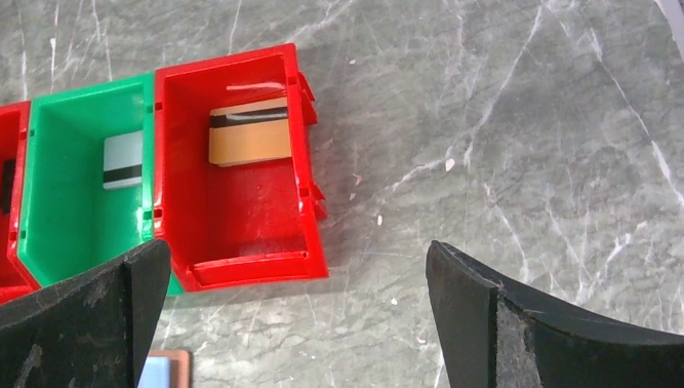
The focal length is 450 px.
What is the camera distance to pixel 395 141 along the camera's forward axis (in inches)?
15.60

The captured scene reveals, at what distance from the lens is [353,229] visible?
38.2 cm

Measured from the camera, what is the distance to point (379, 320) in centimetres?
35.9

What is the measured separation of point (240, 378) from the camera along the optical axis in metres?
0.364

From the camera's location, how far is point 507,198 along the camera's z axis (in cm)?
36.9

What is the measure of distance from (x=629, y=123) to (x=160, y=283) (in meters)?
0.380

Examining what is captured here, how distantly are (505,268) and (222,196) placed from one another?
249 mm

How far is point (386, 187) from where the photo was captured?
387mm

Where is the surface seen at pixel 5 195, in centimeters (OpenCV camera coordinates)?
(-35.4, 0.2, 44.2)

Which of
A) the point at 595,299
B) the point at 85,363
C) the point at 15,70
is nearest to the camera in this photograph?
the point at 85,363

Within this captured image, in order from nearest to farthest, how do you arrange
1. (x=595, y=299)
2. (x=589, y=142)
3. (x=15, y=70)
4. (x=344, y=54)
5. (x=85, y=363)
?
1. (x=85, y=363)
2. (x=595, y=299)
3. (x=589, y=142)
4. (x=344, y=54)
5. (x=15, y=70)

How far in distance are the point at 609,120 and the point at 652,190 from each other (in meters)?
0.064

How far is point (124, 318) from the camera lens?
0.110m

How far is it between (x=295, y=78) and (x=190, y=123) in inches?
4.27

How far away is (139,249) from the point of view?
5.03 inches

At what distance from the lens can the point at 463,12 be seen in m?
0.419

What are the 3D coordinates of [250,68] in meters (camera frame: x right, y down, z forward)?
(-0.074, -0.102, 0.357)

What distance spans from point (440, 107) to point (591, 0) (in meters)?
0.162

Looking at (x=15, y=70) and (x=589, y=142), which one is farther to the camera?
(x=15, y=70)

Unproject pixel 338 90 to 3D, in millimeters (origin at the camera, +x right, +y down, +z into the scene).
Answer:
(-4, -96, 417)

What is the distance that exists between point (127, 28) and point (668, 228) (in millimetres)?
540

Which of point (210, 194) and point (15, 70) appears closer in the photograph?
point (210, 194)
